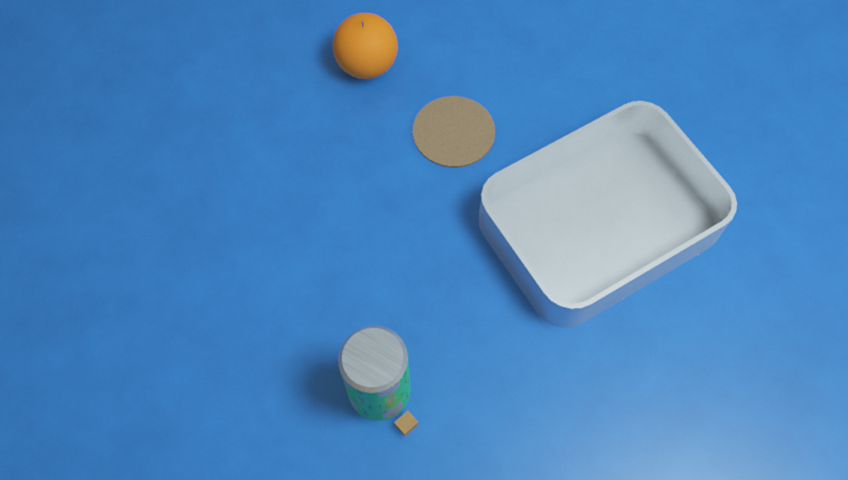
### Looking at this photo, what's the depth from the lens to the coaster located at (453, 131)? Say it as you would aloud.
forty-one inches

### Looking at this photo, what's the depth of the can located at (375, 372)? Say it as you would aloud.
thirty-one inches

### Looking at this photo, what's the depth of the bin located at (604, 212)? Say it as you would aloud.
thirty-nine inches

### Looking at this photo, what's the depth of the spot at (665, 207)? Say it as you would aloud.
thirty-nine inches

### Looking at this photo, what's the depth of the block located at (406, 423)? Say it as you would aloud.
thirty-five inches

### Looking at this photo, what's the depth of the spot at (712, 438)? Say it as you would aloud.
thirty-five inches

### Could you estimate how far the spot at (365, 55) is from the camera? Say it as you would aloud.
forty inches

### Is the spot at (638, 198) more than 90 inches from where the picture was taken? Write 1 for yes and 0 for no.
0

